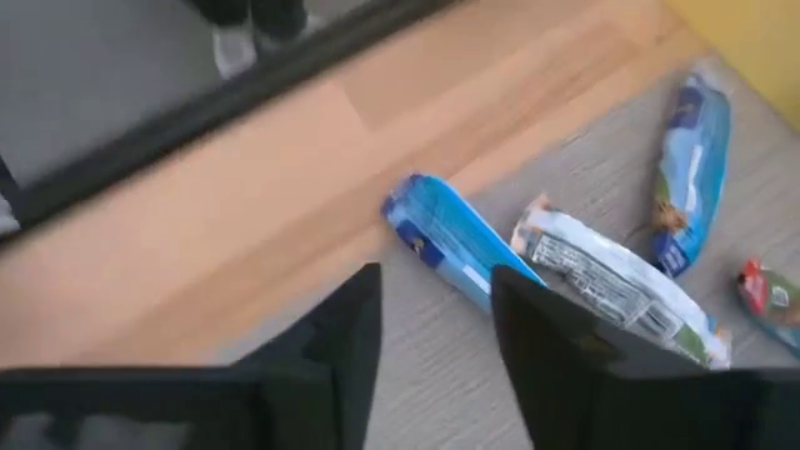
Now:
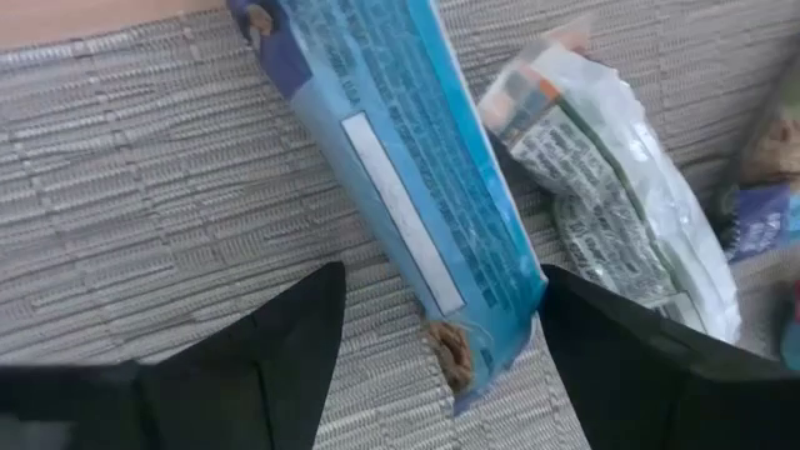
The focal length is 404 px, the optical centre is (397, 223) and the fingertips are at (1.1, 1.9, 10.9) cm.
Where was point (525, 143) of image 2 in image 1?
[537, 254]
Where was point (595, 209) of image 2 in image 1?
[583, 272]
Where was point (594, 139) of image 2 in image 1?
[566, 242]
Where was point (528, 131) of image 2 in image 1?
[536, 249]
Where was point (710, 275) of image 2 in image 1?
[663, 286]
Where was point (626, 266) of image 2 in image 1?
[618, 295]
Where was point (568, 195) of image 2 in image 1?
[567, 270]
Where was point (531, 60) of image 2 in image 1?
[525, 221]
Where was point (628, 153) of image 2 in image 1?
[584, 244]
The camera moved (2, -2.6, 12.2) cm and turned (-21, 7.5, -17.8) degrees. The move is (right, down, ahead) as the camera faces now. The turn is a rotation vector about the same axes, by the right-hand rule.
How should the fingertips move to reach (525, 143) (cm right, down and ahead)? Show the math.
In image 1: (537, 254)
Lens distortion: small
Corrected for the turn = (537, 254) rotated by (21, -7.5, 17.8) degrees = (490, 140)
Shift in x = 490 − 525 = -35 px
Pixels from centre = 490 − 397 = 93 px
Depth = (focal length × move right − pixels from centre × move ahead) ÷ shift = (404 × 2 − 93 × 12.2) ÷ (-35) = (808 − 1134.6) ÷ (-35) = -326.6 ÷ (-35) = 9.3 cm
Right of the camera = (x − centre x) × depth ÷ focal length = (525 − 397) × 9.3 ÷ 404 = 2.9 cm
Down from the camera = (y − centre y) × depth ÷ focal length = (143 − 223) × 9.3 ÷ 404 = -1.8 cm
Offset = (right, down, depth) − fingertips = (2.9, -1.8, 9.3) − (1.1, 1.9, 10.9) = (1.8, -3.7, -1.6) cm
Would closing now pinch that exact spot? no
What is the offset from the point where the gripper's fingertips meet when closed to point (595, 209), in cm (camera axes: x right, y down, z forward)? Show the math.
In image 1: (583, 272)
Lens distortion: small
Corrected for the turn = (583, 272) rotated by (21, -7.5, 17.8) degrees = (522, 170)
Shift in x = 522 − 595 = -73 px
Pixels from centre = 522 − 397 = 125 px
Depth = (focal length × move right − pixels from centre × move ahead) ÷ shift = (404 × 2 − 125 × 12.2) ÷ (-73) = (808 − 1525) ÷ (-73) = -717 ÷ (-73) = 9.8 cm
Right of the camera = (x − centre x) × depth ÷ focal length = (595 − 397) × 9.8 ÷ 404 = 4.8 cm
Down from the camera = (y − centre y) × depth ÷ focal length = (209 − 223) × 9.8 ÷ 404 = -0.3 cm
Offset = (right, down, depth) − fingertips = (4.8, -0.3, 9.8) − (1.1, 1.9, 10.9) = (3.7, -2.2, -1.1) cm
Would closing now pinch that exact spot? no
